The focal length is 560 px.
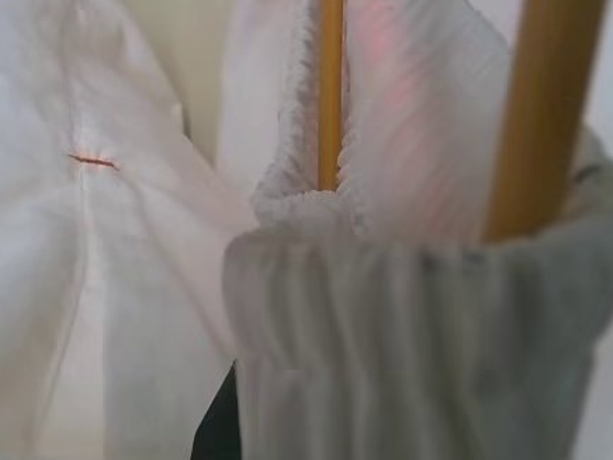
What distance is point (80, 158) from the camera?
0.562ft

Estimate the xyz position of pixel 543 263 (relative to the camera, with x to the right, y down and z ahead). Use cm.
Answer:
(4.2, 0.6, 10.0)

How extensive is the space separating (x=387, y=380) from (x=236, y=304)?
2.1 centimetres

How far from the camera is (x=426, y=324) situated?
2.59 inches

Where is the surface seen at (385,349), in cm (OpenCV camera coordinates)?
(0.9, 1.4, 6.3)

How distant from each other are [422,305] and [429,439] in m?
0.016

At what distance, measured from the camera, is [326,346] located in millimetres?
63

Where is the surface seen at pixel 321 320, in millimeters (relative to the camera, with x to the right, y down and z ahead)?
(2, 10, 64)

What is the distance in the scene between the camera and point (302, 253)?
0.069 metres

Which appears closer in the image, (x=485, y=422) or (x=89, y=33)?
(x=485, y=422)

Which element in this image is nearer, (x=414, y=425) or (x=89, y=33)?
(x=414, y=425)

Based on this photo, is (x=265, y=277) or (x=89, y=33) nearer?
(x=265, y=277)

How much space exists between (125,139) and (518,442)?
149 mm

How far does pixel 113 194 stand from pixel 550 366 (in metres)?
0.128

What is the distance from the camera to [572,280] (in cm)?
10.5

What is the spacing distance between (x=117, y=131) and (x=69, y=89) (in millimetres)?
24

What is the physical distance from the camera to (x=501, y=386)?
0.067 m

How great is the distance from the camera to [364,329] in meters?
0.064

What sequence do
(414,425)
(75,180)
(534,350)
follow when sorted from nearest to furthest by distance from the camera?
(414,425) → (534,350) → (75,180)

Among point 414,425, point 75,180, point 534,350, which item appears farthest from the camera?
point 75,180

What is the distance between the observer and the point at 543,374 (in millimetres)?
88

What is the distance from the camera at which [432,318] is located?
0.067 metres
